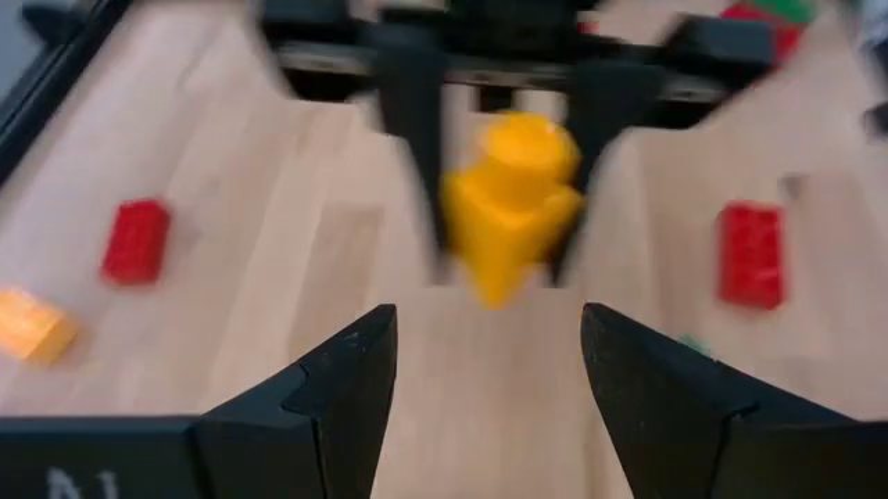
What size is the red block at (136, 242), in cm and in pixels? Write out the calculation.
Real size ~ 6.6 cm
Edges: (126, 284), (148, 200)
Size in pixels = sqrt((148 - 126)**2 + (284 - 200)**2) = 87 px
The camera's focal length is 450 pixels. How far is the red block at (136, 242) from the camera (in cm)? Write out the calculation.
Depth = focal length * real size / size in pixels = 450 * 6.6 / 87 = 34.1 cm
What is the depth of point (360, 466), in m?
0.080
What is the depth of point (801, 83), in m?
0.358
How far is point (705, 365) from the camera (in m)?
0.072
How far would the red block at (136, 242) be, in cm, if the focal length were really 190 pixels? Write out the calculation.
Depth = focal length * real size / size in pixels = 190 * 6.6 / 87 = 14.4 cm
